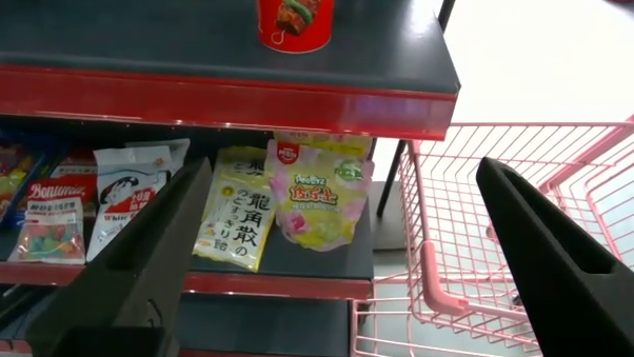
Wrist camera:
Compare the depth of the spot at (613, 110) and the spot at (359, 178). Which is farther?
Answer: The spot at (613, 110).
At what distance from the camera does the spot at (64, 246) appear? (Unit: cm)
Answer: 61.2 centimeters.
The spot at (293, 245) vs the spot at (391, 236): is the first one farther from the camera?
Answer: No.
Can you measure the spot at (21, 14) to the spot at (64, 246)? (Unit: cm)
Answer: 44.3 centimeters.
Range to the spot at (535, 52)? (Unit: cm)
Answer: 214.8 centimeters.
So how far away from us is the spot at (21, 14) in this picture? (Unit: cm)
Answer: 31.7 centimeters.
